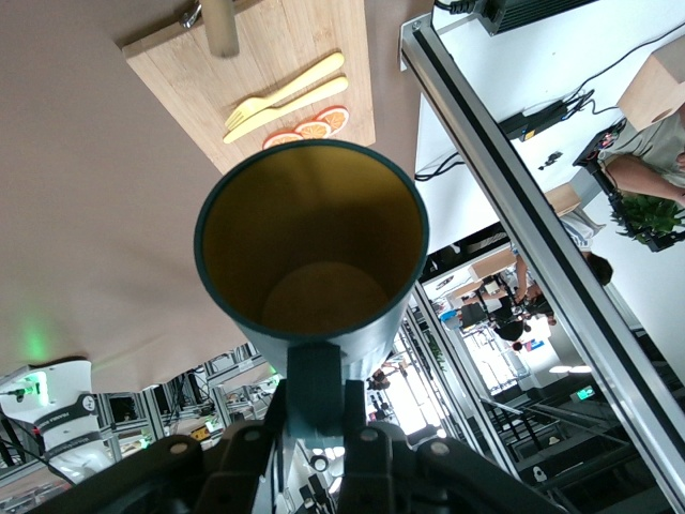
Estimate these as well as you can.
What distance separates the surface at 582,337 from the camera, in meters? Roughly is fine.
0.40
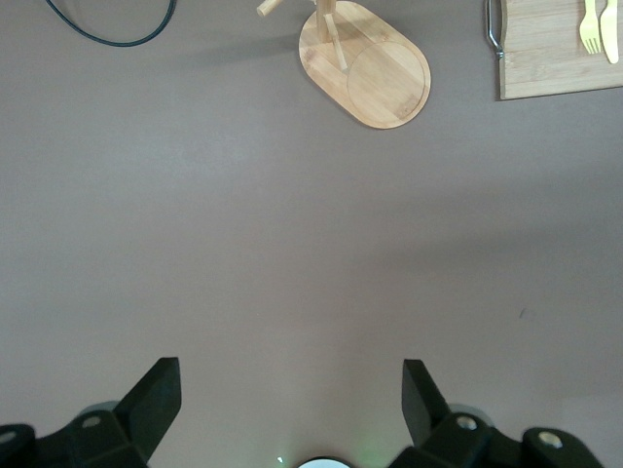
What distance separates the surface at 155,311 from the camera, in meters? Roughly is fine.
0.66
